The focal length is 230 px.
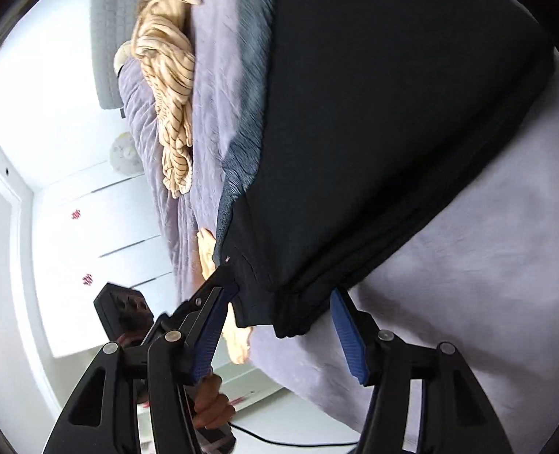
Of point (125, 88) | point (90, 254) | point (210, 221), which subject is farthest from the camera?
point (90, 254)

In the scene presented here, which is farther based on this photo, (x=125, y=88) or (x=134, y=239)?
(x=134, y=239)

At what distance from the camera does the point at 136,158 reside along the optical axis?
1.738 meters

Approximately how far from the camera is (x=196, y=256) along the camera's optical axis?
0.761m

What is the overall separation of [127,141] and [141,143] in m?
1.189

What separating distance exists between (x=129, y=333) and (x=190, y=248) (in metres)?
0.659

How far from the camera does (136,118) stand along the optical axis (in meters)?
0.773

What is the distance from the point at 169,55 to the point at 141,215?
6.282 ft

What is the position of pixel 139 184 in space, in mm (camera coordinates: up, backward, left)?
(445, -1955, 1423)

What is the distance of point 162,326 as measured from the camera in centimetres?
17.5

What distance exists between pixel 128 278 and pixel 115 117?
143.9 centimetres

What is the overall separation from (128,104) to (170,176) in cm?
54.7

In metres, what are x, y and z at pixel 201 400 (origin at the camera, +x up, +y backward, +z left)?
(-0.163, -0.155, 0.074)

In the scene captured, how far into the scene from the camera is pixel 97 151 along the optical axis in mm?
1529

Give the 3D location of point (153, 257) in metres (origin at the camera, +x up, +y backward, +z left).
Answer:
(-0.263, -1.776, 1.127)

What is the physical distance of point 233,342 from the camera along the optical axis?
2.346ft

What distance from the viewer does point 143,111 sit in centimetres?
74.0

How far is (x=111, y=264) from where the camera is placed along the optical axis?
157.7cm

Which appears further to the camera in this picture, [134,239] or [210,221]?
[134,239]

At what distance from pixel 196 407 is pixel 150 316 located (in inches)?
3.84

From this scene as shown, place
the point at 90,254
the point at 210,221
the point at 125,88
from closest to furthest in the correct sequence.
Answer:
the point at 210,221, the point at 125,88, the point at 90,254

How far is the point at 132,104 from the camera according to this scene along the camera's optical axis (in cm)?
77.0

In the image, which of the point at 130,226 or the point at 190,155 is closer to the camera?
the point at 190,155
